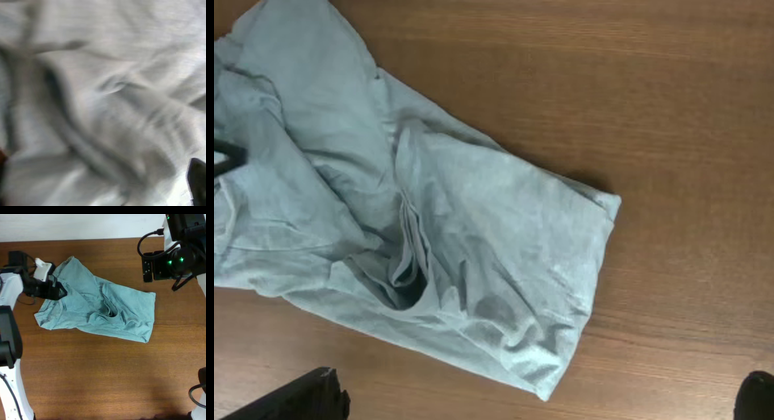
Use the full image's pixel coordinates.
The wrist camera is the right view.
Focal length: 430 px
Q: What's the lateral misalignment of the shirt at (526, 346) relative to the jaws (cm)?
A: left by 1.2 cm
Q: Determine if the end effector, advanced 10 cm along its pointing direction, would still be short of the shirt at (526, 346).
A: yes
